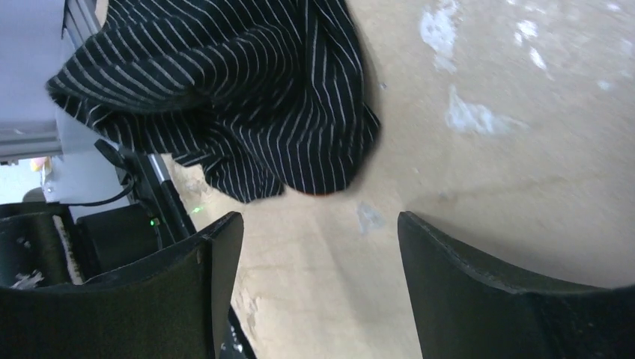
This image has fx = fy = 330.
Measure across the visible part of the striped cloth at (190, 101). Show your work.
Physical size ≈ 13.6 cm
Edge pixels: (55, 101), (362, 101)
Size in the image = 362 - 55 = 307 px
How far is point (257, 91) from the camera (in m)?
0.15
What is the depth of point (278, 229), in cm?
21.8
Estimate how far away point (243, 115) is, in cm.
15.7
